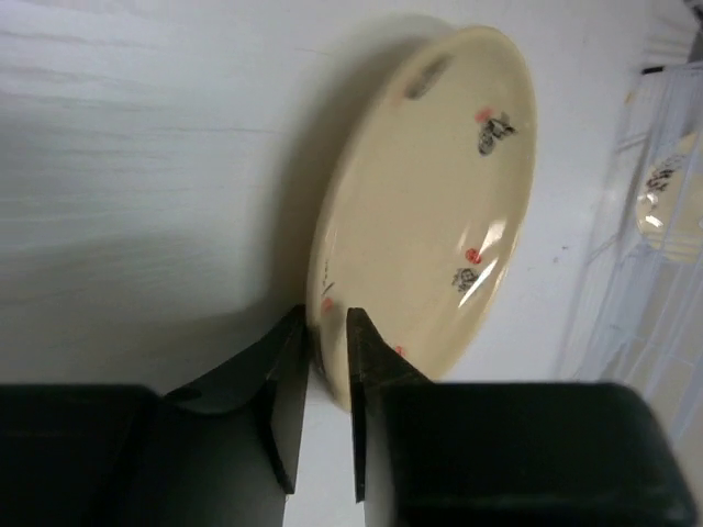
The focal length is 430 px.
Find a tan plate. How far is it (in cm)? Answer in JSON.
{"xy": [425, 203], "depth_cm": 17.6}
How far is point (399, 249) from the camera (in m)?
0.17
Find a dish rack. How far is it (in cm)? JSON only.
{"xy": [635, 328], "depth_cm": 71.2}
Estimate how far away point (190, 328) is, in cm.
11.9
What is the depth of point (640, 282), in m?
0.68
